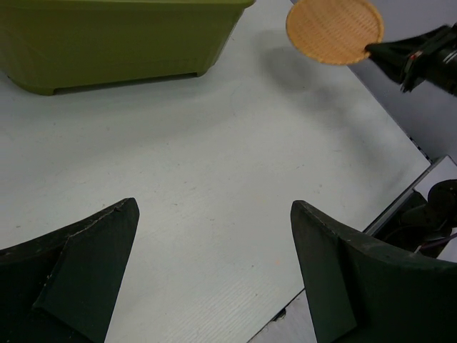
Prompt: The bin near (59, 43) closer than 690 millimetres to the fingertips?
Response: yep

